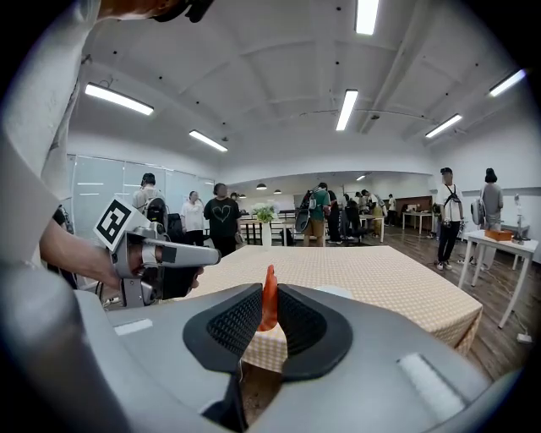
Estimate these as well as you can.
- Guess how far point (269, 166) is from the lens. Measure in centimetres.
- 408.1 cm
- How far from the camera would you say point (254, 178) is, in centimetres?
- 425.7 cm
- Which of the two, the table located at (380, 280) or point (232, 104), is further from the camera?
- point (232, 104)
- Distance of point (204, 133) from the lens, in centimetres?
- 320.1 cm
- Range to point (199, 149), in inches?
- 148.9 in
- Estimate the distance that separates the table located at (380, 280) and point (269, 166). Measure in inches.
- 165.9 in
